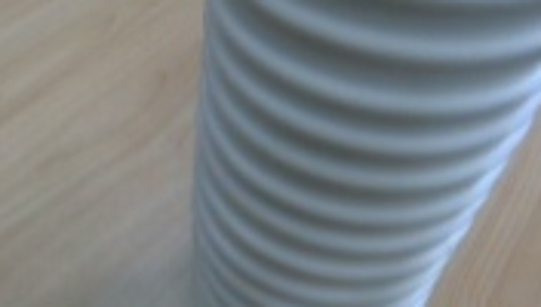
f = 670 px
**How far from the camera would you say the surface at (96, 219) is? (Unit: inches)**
12.5 in

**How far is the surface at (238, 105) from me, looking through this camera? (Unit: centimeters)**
16.3 cm

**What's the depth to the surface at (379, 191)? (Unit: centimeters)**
16.0 cm

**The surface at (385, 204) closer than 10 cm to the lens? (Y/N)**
N

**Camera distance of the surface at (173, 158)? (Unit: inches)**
13.8 in

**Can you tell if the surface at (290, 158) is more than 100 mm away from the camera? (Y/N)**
Y

